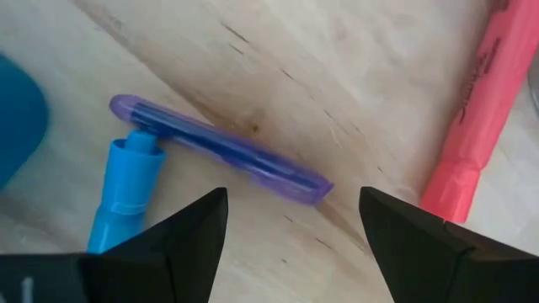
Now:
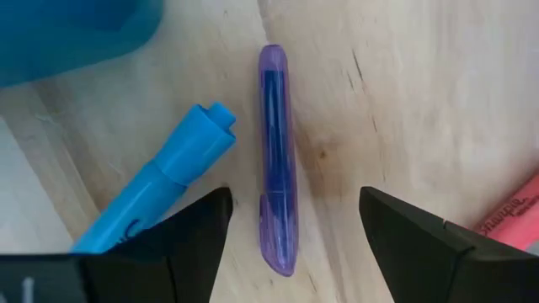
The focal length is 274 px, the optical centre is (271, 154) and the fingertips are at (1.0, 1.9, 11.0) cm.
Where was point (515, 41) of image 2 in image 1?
out of view
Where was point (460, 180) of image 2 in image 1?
[408, 73]
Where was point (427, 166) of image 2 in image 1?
[366, 79]
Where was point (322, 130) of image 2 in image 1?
[242, 107]
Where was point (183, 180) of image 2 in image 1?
[134, 210]
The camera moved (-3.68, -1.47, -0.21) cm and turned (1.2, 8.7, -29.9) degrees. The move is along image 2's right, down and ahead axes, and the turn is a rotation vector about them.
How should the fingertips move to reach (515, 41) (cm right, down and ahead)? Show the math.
Same point in image 1: out of view, so can't triangulate
Estimated depth ~ 11.0 cm
Right of the camera = (x - centre x) * depth / focal length = (515 - 271) * 11.0 / 274 = 9.8 cm
Down from the camera = (y - centre y) * depth / focal length = (41 - 154) * 11.0 / 274 = -4.5 cm
Offset = (right, down, depth) - fingertips = (9.8, -4.5, 11.0) - (1.0, 1.9, 11.0) = (8.8, -6.4, 0.0) cm
Would the fingertips close on that exact spot? no
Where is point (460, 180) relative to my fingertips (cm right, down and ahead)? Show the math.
Same point in image 1: (408, 73)
Lens distortion: small
Corrected for the turn = (408, 73) rotated by (-1.2, -8.7, 29.9) degrees = (379, 147)
Disparity in x = 379 - 460 = -81 px
Pixels from centre = 379 - 271 = 108 px
Depth = (focal length * move right - pixels from centre * move ahead) / disparity = (274 * (-3.68) - 108 * (-0.21)) / (-81) = (-1008.32 - (-22.68)) / (-81) = -985.64 / (-81) = 12.2 cm
Right of the camera = (x - centre x) * depth / focal length = (460 - 271) * 12.2 / 274 = 8.4 cm
Down from the camera = (y - centre y) * depth / focal length = (180 - 154) * 12.2 / 274 = 1.2 cm
Offset = (right, down, depth) - fingertips = (8.4, 1.2, 12.2) - (1.0, 1.9, 11.0) = (7.4, -0.7, 1.2) cm
Would the fingertips close on that exact spot? no
